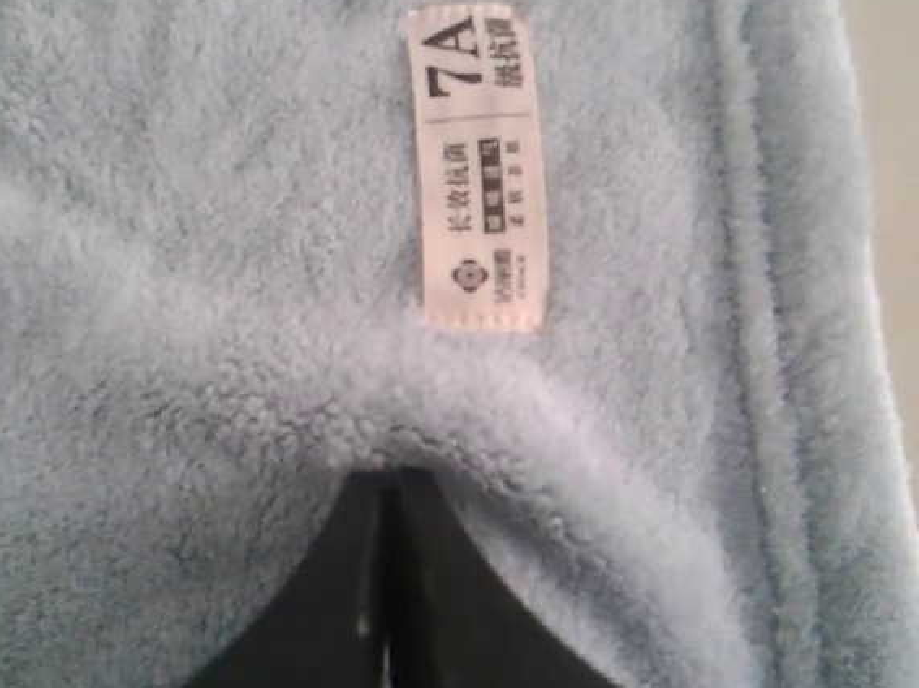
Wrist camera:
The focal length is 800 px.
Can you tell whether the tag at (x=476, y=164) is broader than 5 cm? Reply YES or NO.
NO
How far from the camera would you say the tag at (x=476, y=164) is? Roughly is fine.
0.12 m
